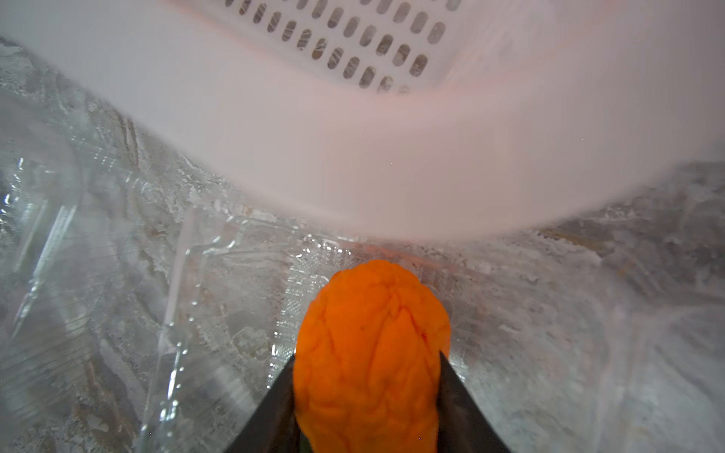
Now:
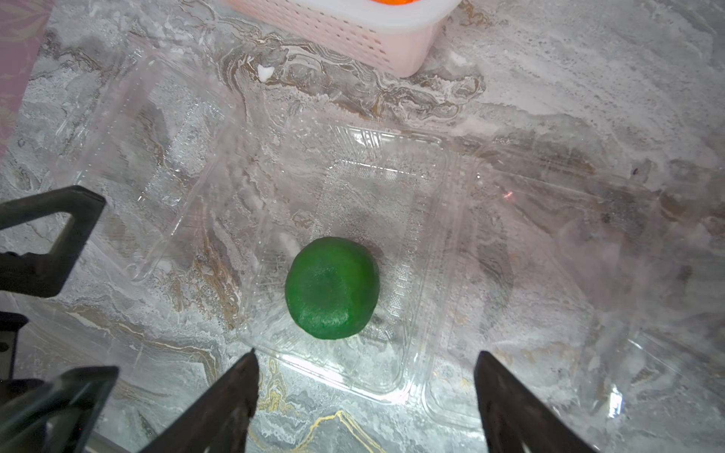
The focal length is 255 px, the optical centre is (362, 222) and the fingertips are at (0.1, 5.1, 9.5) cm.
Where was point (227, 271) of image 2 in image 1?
[130, 427]
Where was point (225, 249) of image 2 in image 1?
[123, 388]
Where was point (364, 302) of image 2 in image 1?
out of view
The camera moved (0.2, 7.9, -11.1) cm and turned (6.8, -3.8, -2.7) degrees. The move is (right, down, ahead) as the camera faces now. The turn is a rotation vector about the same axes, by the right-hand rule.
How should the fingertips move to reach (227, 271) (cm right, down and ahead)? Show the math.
Match in image 1: (130, 427)
Lens distortion: small
Without the rotation = (130, 427) rotated by (-6.8, 3.8, 2.7) degrees = (127, 455)
Parallax in y = 455 − 271 = 184 px
Pixels from centre = 455 − 222 = 233 px
Depth = (focal length × move down − pixels from centre × move ahead) ÷ parallax = (255 × 7.9 − 233 × (-11.1)) ÷ 184 = (2014.5 − (-2586.3)) ÷ 184 = 4600.8 ÷ 184 = 25.0 cm
Right of the camera ≈ -13.3 cm
Down from the camera ≈ 4.6 cm
Offset = (right, down, depth) − fingertips = (-13.3, 4.6, 25.0) − (0.1, 5.1, 9.5) = (-13.4, -0.5, 15.5) cm
Would closing now pinch that exact spot? no
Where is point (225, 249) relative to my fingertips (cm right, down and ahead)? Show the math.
Match in image 1: (123, 388)
Lens distortion: small
Without the rotation = (123, 388) rotated by (-6.8, 3.8, 2.7) degrees = (127, 411)
Parallax in y = 411 − 249 = 162 px
Pixels from centre = 411 − 222 = 189 px
Depth = (focal length × move down − pixels from centre × move ahead) ÷ parallax = (255 × 7.9 − 189 × (-11.1)) ÷ 162 = (2014.5 − (-2097.9)) ÷ 162 = 4112.4 ÷ 162 = 25.4 cm
Right of the camera ≈ -13.7 cm
Down from the camera ≈ 2.5 cm
Offset = (right, down, depth) − fingertips = (-13.7, 2.5, 25.4) − (0.1, 5.1, 9.5) = (-13.8, -2.6, 15.9) cm
Would closing now pinch that exact spot? no
